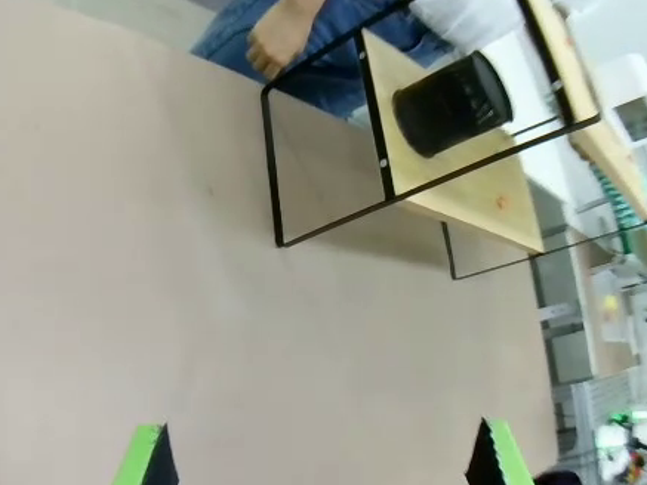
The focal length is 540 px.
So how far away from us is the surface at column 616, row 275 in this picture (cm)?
240 cm
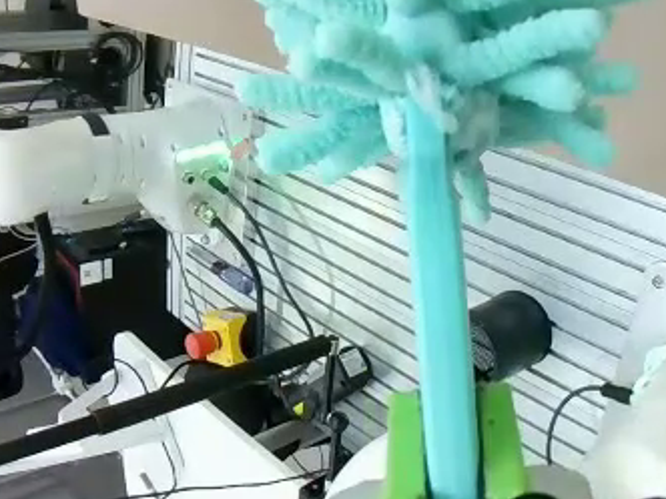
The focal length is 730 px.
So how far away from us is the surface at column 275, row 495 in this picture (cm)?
95 cm
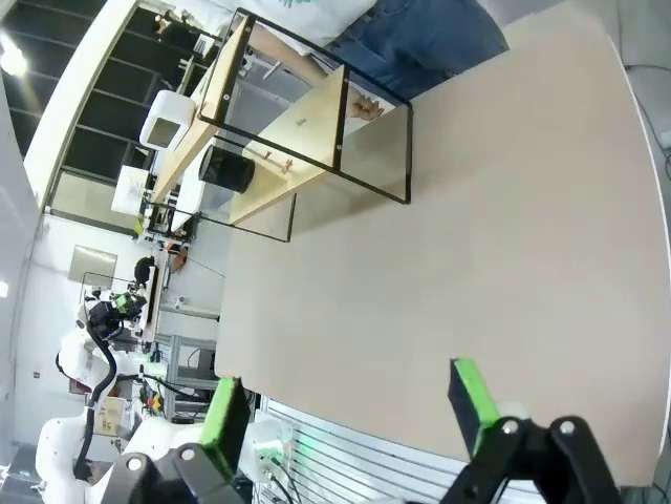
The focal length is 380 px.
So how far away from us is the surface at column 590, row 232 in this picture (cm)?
37 cm
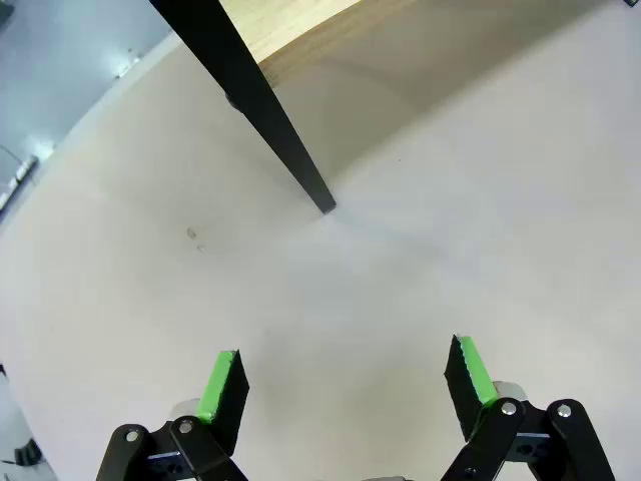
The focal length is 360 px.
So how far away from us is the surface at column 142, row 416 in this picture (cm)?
25 cm
